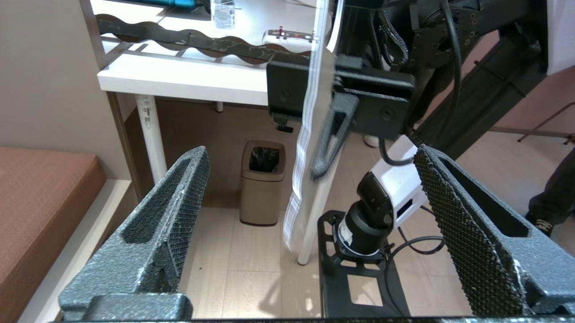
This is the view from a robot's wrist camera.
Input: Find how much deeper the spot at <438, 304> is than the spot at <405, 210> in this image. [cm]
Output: 59.4 cm.
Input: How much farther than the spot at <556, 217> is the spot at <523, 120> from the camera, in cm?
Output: 75.1 cm.
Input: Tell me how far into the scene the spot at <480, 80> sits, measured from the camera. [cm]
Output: 37.5 cm.
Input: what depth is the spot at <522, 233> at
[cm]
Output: 8.3 cm.
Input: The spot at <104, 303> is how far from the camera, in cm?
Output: 6.4 cm.
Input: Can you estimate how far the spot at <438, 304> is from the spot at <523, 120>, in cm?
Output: 171.6 cm.
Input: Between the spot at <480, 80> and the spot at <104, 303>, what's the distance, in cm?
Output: 44.8 cm.
